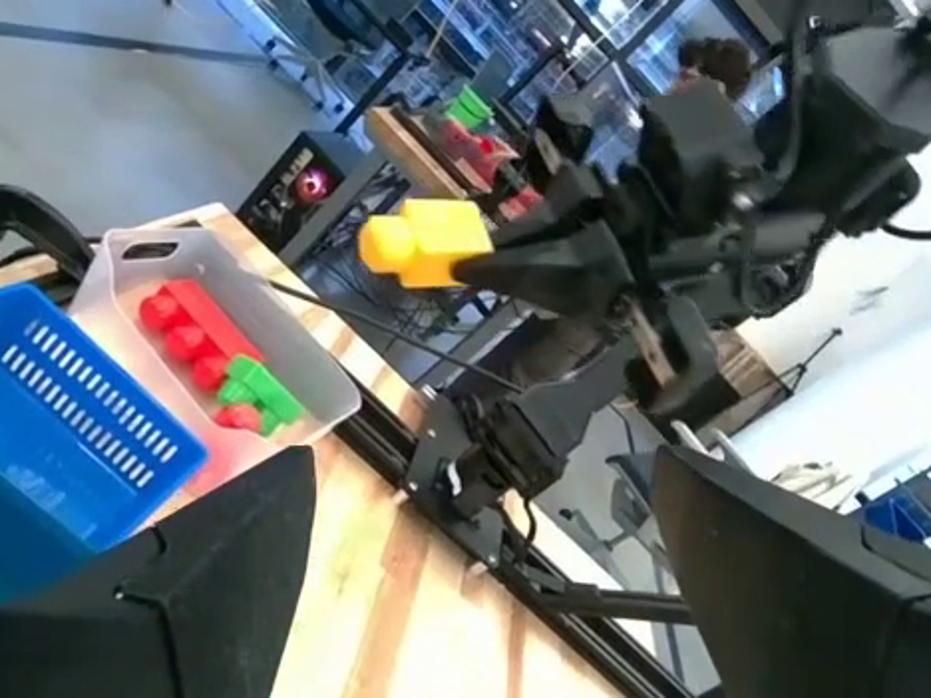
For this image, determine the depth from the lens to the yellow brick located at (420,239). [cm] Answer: 31.0 cm
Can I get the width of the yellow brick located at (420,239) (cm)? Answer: 4.4 cm
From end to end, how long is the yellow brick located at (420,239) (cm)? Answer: 6.4 cm
